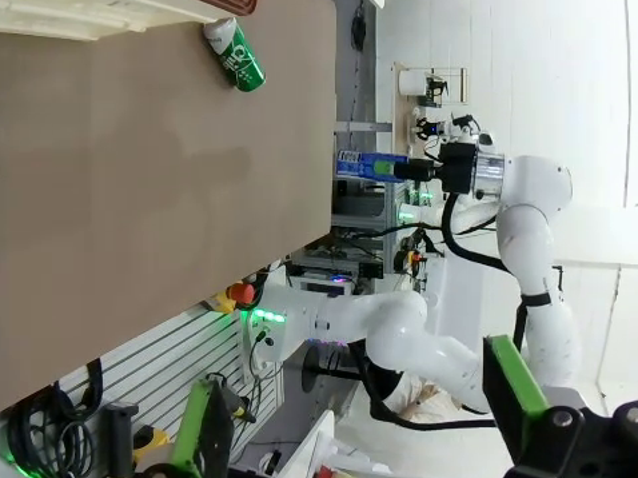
How much is the distance from the spot at (150, 88) to the green can at (234, 54)?

16 centimetres

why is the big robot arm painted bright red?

it's not red, it's white

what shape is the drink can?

a cylinder

Can you tell how far the spot at (150, 88) is from the camera?

56 centimetres

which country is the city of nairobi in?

kenya

Please determine whether the green can at (234, 54) is closer to the camera than the spot at (363, 302). Reply YES or NO.

YES

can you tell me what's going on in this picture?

it's a sideways view of a robot workspace with a white robot arm holding a blue item next to a brown table that has a can on it.

Find the distance between the spot at (382, 290) and the camera.

300 centimetres

